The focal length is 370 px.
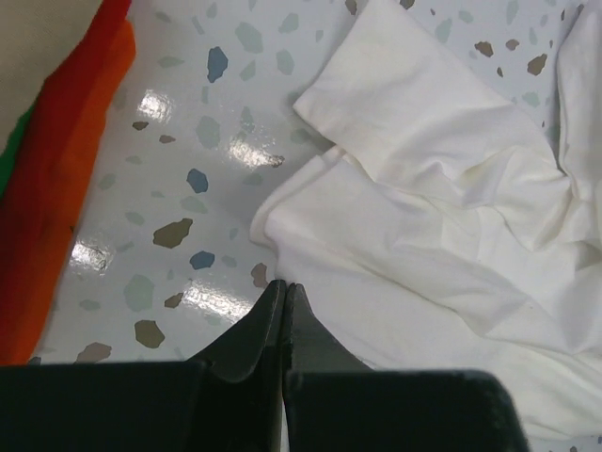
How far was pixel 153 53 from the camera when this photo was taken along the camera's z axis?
0.21 metres

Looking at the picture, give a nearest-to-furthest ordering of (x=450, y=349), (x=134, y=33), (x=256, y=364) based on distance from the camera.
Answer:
(x=256, y=364), (x=134, y=33), (x=450, y=349)

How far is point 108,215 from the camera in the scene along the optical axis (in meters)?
0.22

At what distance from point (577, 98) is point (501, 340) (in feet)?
0.70

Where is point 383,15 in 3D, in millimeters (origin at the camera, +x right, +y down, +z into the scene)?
(51, -144, 245)

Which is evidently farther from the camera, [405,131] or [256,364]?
[405,131]

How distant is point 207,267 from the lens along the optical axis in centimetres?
24.0

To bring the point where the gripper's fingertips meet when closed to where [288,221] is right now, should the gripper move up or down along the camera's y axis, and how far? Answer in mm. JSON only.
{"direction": "up", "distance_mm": 29}

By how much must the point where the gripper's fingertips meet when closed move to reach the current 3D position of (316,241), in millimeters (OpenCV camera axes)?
(14, -16, 98)

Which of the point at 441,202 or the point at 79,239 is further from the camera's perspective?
the point at 441,202

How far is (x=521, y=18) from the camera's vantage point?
0.30 meters

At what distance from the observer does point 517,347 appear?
12.48 inches

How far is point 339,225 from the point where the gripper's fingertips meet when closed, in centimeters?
10.5

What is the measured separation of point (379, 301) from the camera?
27.0 centimetres

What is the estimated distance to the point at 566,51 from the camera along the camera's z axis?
0.31m

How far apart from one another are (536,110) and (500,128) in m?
0.07

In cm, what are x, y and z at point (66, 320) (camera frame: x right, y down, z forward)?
(-14.4, 5.5, 21.6)

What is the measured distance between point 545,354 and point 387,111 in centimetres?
26.1

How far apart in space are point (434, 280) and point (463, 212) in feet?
0.20

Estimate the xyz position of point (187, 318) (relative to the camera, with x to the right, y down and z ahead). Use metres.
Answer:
(-0.078, 0.059, 0.240)

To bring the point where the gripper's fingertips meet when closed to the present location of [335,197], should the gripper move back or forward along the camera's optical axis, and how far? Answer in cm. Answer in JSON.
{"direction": "forward", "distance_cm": 9.6}

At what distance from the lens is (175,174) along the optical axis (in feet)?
0.74

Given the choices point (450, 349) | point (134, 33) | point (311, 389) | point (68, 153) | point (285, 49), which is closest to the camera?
point (311, 389)

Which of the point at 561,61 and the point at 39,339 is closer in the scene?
the point at 39,339

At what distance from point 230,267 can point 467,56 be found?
24.3 centimetres

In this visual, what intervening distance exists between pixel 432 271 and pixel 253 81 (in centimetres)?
18.1

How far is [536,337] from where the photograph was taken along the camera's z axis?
11.85 inches
